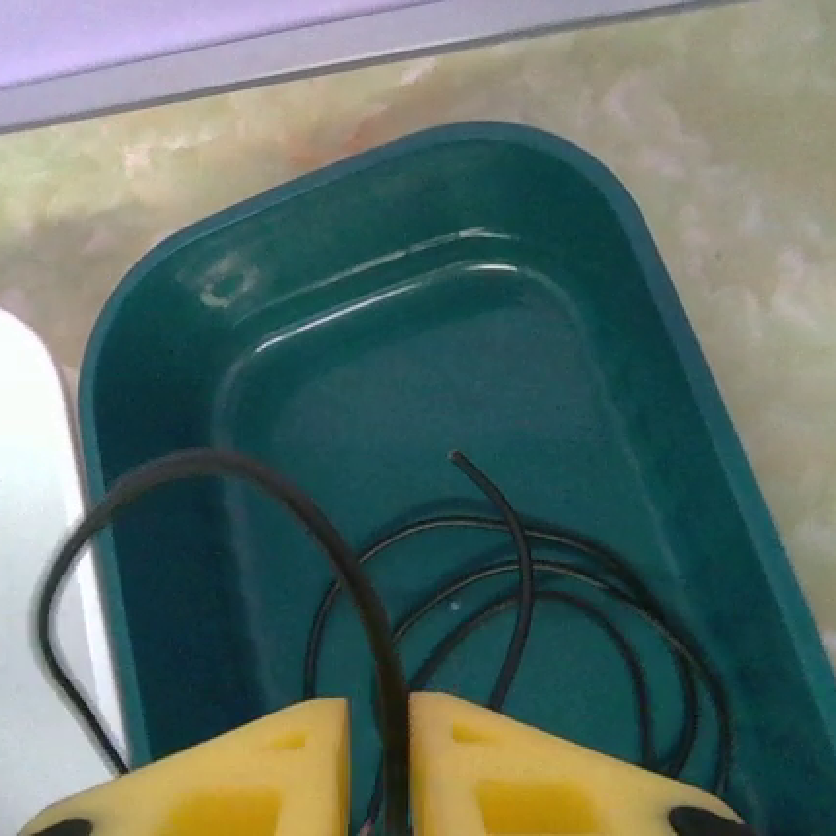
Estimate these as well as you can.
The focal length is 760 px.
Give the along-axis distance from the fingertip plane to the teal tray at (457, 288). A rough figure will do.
186mm
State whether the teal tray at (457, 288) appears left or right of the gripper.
right
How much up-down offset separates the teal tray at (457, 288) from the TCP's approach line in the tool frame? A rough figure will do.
10mm up
